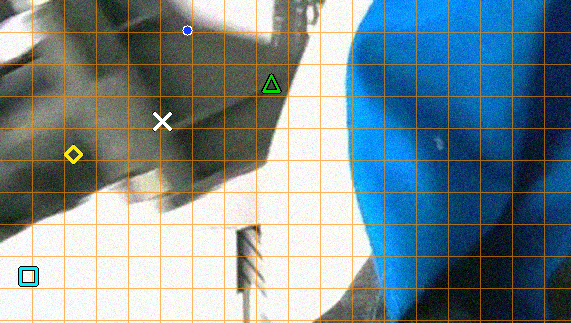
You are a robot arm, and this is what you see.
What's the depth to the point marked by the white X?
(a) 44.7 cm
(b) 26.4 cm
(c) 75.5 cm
(b)
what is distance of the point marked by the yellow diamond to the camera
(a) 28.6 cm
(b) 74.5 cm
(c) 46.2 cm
(a)
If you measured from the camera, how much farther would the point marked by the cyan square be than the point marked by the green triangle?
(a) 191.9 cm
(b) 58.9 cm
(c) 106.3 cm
(b)
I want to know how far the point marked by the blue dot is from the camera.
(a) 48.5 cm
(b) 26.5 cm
(b)
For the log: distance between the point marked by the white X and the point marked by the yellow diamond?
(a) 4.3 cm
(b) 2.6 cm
(a)
